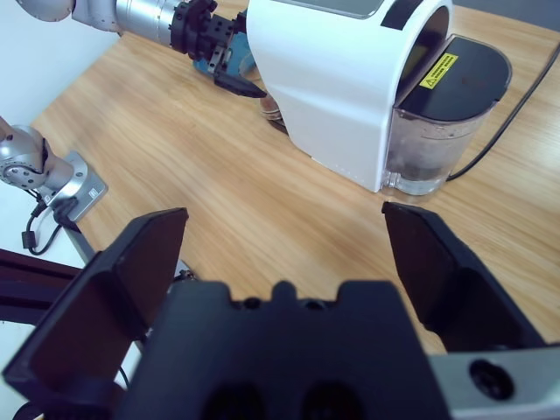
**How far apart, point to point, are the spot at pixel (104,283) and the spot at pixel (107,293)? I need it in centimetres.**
0.3

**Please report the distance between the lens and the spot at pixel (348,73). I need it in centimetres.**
24.0

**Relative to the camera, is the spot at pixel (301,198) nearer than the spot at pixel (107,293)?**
No

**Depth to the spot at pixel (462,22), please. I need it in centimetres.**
46.2

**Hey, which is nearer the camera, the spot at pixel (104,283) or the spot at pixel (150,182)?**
spot at pixel (104,283)

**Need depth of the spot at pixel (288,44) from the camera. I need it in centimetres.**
26.8

